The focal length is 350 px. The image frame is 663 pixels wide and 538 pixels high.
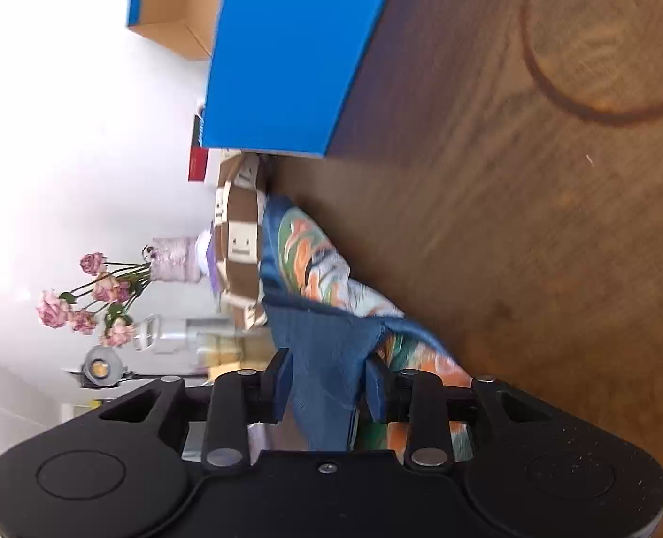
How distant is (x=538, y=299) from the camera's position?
0.085 metres

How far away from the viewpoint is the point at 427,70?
0.418 ft

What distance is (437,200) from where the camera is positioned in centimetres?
12.8

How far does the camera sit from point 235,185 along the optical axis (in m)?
0.441

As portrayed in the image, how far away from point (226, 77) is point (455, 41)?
145 mm

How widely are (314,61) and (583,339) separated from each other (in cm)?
21.0

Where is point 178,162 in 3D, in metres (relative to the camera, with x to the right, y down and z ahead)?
(-0.352, -0.248, 0.727)

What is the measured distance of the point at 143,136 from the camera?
2.113ft

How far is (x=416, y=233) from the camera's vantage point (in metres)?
0.142

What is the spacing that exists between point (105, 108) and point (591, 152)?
2.559ft

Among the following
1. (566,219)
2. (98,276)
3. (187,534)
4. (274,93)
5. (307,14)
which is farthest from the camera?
(98,276)

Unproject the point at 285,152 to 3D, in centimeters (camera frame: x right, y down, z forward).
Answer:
(-3.4, -8.8, 25.5)

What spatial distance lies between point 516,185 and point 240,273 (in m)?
0.359

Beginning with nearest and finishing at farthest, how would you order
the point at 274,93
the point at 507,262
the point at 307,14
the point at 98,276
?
the point at 507,262 → the point at 307,14 → the point at 274,93 → the point at 98,276

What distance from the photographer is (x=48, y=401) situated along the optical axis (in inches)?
86.52

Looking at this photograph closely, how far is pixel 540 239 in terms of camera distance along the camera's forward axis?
84 mm

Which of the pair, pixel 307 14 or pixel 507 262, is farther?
pixel 307 14

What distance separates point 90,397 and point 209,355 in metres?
2.610

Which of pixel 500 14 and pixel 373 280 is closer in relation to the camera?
pixel 500 14

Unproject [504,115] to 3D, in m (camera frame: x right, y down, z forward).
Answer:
(0.054, -0.048, 0.092)

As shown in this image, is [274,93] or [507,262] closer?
[507,262]

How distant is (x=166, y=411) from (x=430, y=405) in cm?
6.2

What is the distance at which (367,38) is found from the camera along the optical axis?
18.4cm
